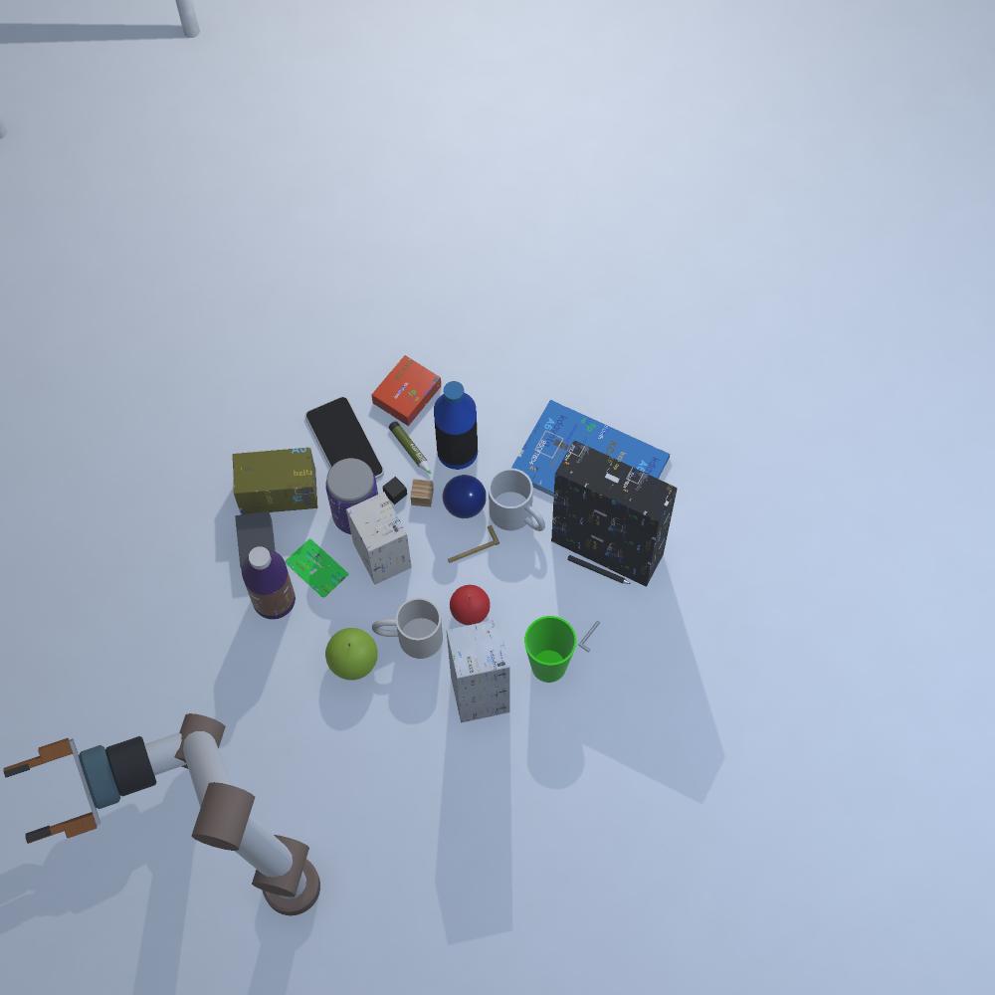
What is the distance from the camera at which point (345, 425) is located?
2.684 m

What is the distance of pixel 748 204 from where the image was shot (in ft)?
9.386

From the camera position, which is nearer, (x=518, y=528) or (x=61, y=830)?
(x=61, y=830)

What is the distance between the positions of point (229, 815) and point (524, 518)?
74.1 cm

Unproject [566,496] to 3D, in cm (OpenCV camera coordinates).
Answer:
(9.8, -0.2, 243.6)

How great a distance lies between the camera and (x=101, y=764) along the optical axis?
7.723 ft

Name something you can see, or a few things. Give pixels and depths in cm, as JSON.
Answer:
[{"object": "box", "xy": [379, 537], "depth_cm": 247.4}]

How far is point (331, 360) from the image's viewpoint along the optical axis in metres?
2.742

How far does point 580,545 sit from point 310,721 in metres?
0.474

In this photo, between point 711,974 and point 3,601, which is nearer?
point 711,974

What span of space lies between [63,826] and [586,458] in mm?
881

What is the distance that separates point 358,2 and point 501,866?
1553 mm

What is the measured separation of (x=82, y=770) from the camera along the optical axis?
2365 millimetres

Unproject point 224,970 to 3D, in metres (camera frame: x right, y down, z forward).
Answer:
(-0.372, 0.645, 2.345)

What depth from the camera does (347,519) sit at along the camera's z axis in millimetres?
2559

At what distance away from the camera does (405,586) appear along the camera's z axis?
2579 millimetres

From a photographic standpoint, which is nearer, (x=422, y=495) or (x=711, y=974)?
(x=711, y=974)

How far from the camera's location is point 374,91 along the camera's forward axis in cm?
296.3
